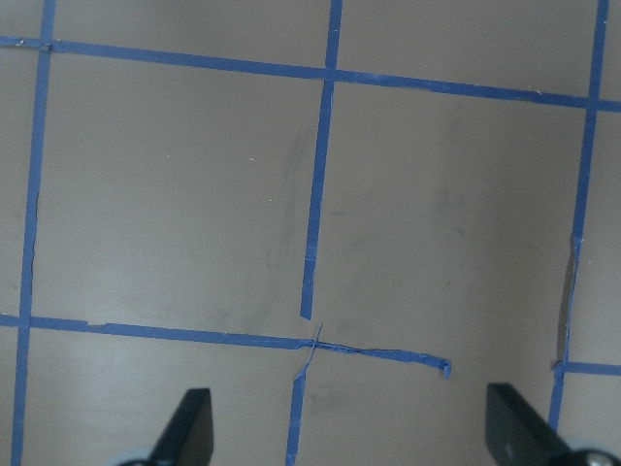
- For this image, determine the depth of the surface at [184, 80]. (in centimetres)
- 38.6 cm.
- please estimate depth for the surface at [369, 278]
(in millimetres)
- 402 mm.
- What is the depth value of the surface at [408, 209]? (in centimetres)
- 39.9 cm.
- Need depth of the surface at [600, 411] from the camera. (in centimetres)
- 41.7 cm.
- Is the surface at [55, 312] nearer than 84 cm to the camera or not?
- Yes.
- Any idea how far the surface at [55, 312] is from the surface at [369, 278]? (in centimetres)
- 27.8 cm.
